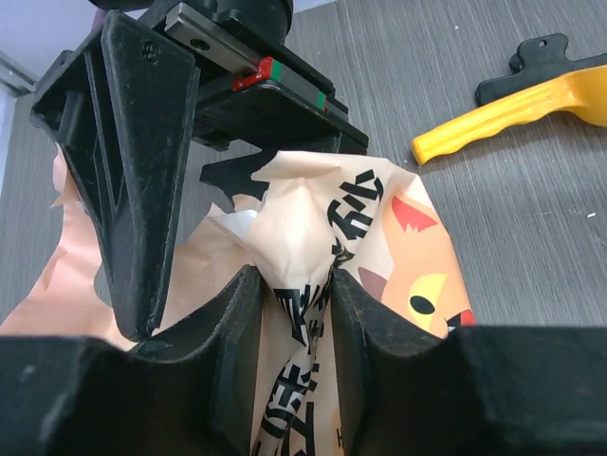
Tell me how far into the scene the surface at (x=340, y=41) sits, measured from the camera. (Unit: cm) Roughly is fine. Don't use digits. -> thirty-six centimetres
Tell me how far into the scene the surface at (x=352, y=258) sits, measured from the camera. (Unit: cm) Roughly is fine. Don't use digits. -> sixteen centimetres
Tell me how far into the scene the surface at (x=573, y=106) sits, measured from the camera. (Unit: cm) Roughly is fine. Don't use digits. -> twenty-six centimetres
Tell me how far into the scene the surface at (x=105, y=114) sits, measured from the camera. (Unit: cm) Roughly is fine. Don't use digits. -> eleven centimetres
Tell me how far into the scene the surface at (x=291, y=34) sits, measured from the camera. (Unit: cm) Roughly is fine. Don't use digits. -> thirty-eight centimetres
